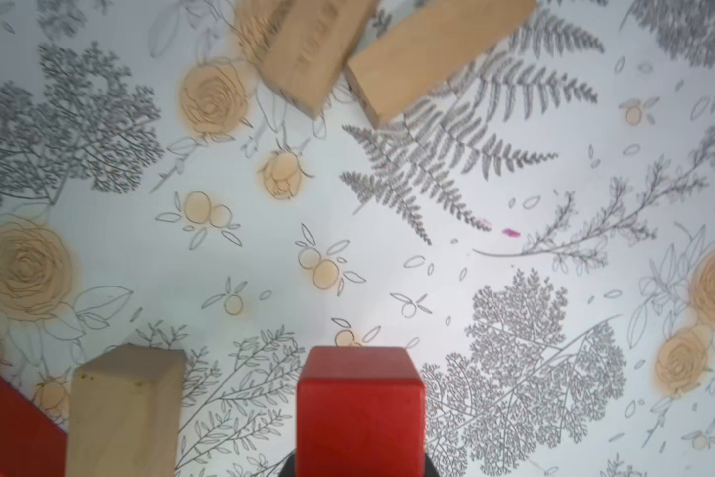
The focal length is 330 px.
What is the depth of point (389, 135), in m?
0.145
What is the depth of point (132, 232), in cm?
14.4
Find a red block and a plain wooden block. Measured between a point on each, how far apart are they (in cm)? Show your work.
Red block: pixel (359, 422), depth ≈ 7.6 cm
Plain wooden block: pixel (471, 16), depth ≈ 12.8 cm
Offset across the image ≈ 13.3 cm
Depth offset = 12.8 - 7.6 = 5.2 cm
Total distance = sqrt(offset across the image^2 + depth offset^2) = sqrt(13.3^2 + 5.2^2) = 14.3 cm
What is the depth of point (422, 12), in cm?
12.7
